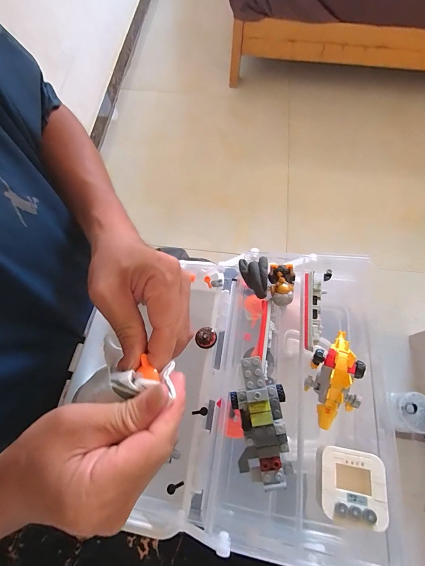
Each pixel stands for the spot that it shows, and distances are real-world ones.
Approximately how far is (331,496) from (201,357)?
0.521ft

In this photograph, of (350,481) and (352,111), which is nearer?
(350,481)

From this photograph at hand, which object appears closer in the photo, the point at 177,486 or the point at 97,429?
the point at 97,429

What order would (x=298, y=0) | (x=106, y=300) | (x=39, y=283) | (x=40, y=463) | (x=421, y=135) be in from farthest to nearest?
(x=421, y=135)
(x=298, y=0)
(x=39, y=283)
(x=106, y=300)
(x=40, y=463)

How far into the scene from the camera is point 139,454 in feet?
0.569

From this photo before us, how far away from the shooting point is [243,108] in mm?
1280

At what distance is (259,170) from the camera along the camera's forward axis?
1.268m

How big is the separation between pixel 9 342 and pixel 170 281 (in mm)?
143

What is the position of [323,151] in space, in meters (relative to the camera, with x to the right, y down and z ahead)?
(0.564, -0.666, 1.424)

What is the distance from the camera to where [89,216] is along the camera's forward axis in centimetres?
28.2

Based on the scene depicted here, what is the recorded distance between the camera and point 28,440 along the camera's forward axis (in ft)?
0.599

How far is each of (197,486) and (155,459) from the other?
4.36 inches

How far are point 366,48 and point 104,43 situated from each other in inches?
38.69

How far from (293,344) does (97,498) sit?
25.8cm

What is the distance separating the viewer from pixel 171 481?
9.75 inches

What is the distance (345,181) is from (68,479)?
1666 millimetres

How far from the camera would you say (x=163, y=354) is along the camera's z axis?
0.218 metres

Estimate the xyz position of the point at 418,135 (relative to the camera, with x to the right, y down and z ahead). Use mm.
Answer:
(912, -651, 1240)

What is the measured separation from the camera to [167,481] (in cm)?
24.8

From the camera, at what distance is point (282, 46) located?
3.585 ft

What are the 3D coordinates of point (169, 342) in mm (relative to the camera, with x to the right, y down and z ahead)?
(-33, 46, 218)

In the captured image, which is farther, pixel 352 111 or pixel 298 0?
pixel 352 111

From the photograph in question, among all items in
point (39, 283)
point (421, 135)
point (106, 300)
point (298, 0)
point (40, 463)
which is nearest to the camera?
point (40, 463)
